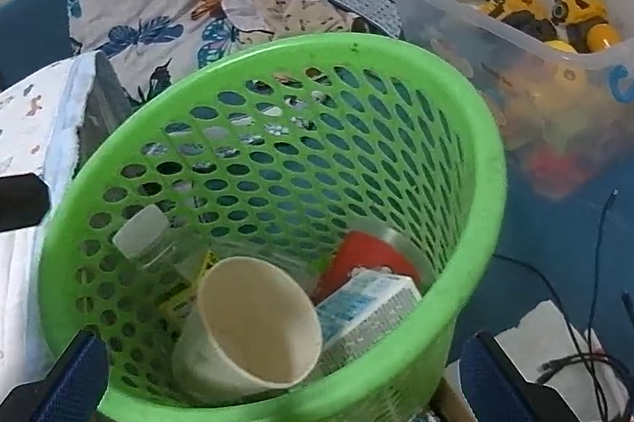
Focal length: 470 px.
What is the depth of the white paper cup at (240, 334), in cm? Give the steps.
Physical size ≈ 7.2 cm
Edge pixels: (189, 315), (316, 363)
Size in the image = √((316 − 189)² + (363 − 315)²) = 136 px
Depth = focal length × physical size / size in the image = 470 × 7.2 / 136 = 24.9 cm
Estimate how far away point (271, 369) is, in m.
0.24
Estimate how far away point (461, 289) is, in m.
0.16
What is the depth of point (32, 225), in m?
0.15
